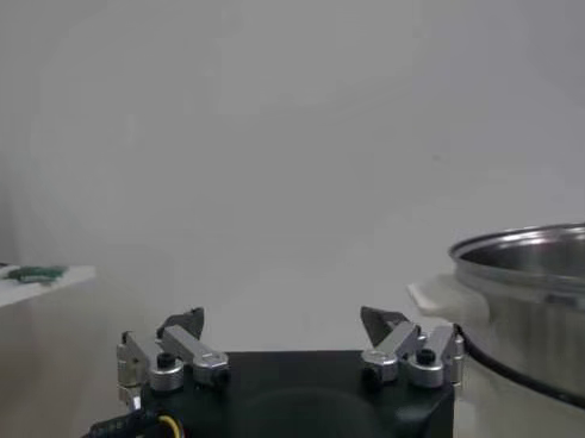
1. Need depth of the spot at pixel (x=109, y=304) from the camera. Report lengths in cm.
Around 71.6 centimetres.
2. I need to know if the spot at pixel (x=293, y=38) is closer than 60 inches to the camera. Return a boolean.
True
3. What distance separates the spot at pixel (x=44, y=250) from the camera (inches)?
Approximately 28.3 inches.
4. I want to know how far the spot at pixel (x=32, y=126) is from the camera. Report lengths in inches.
Depth: 27.8 inches.
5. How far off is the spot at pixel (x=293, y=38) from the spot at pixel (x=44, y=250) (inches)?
That's roughly 23.8 inches.
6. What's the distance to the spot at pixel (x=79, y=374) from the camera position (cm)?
The camera is 73.1 centimetres from the spot at pixel (x=79, y=374).
